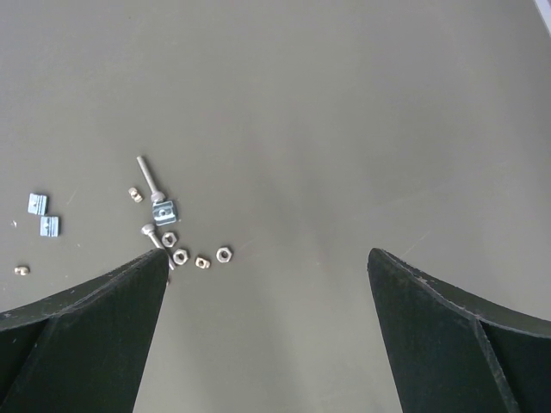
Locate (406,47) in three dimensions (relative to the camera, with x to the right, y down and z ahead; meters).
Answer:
(0.110, -0.136, 0.280)

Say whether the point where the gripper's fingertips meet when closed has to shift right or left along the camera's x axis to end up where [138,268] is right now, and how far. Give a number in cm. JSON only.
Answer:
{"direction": "left", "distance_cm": 4.3}

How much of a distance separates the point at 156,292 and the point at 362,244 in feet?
0.64

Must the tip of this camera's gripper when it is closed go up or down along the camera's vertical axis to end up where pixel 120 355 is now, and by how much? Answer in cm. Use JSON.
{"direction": "down", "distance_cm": 2.5}

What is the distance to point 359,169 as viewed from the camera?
28.7 cm

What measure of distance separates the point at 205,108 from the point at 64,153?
6.07 inches

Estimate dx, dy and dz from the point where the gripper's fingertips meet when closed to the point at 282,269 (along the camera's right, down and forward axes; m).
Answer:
(0.010, 0.033, 0.149)

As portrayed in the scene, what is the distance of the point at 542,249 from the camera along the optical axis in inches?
10.36

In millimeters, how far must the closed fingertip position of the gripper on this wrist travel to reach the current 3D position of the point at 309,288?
156

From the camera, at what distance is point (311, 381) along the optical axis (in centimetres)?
29.4

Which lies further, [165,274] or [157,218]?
[157,218]

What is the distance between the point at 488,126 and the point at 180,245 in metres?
0.28

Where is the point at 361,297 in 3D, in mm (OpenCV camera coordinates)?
(73, 75, 286)

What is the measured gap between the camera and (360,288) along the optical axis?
28.7 centimetres

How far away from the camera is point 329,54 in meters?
0.29

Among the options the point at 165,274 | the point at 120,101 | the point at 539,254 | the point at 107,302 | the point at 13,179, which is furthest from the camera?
the point at 13,179

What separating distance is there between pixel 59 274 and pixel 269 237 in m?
0.22

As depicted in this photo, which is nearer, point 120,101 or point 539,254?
point 539,254

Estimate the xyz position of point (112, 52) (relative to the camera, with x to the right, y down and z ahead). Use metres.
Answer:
(-0.160, -0.153, 0.326)

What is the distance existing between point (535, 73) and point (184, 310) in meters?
0.36

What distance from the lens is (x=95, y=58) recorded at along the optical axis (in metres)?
0.33

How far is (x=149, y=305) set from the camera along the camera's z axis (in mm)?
125

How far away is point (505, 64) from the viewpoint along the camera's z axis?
0.878ft

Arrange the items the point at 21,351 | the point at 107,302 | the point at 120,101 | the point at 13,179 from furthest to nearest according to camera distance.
1. the point at 13,179
2. the point at 120,101
3. the point at 107,302
4. the point at 21,351

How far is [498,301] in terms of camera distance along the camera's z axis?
0.881 feet

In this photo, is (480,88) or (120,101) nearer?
(480,88)

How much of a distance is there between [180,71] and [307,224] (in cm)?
18.6
